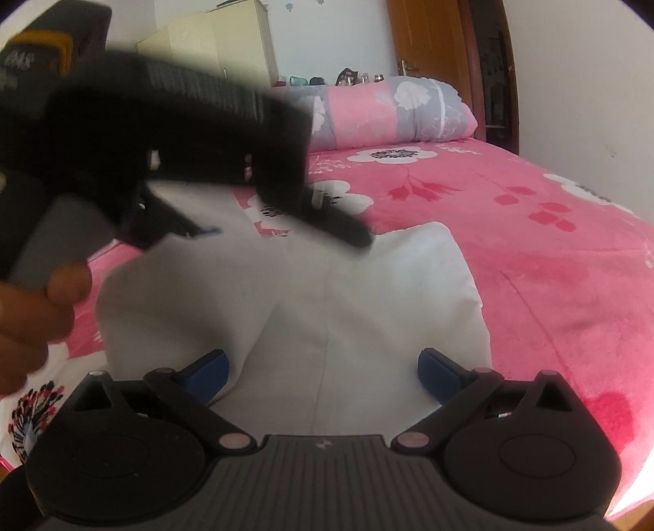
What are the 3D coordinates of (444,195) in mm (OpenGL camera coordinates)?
(189, 132, -444)

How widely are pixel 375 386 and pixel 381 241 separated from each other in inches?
6.11

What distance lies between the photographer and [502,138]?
2.380 meters

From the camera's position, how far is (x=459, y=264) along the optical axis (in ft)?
0.728

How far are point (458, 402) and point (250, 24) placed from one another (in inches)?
98.18

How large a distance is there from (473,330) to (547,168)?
183.2 cm

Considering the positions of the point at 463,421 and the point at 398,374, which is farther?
the point at 398,374

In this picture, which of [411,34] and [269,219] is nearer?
[269,219]

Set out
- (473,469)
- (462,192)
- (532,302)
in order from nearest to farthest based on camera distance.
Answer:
(473,469) → (532,302) → (462,192)

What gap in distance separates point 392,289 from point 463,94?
2.685 m

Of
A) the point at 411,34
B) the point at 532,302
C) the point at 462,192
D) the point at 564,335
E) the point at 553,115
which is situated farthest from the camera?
the point at 411,34

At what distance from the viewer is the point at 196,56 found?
1.674 m

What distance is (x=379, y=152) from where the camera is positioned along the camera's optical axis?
2.614 feet

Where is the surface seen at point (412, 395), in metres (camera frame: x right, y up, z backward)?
(0.040, -0.054, -0.129)

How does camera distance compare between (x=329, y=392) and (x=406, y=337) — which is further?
(x=406, y=337)

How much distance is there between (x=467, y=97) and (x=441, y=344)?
2.773 m

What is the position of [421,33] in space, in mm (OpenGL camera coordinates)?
(743, 1902, -1694)

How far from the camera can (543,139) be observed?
1299mm

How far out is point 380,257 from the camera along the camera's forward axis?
9.47 inches

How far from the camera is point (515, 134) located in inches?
62.92

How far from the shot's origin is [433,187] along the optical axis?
0.482 meters

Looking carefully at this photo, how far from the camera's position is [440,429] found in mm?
61

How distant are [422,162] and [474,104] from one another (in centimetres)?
223.7
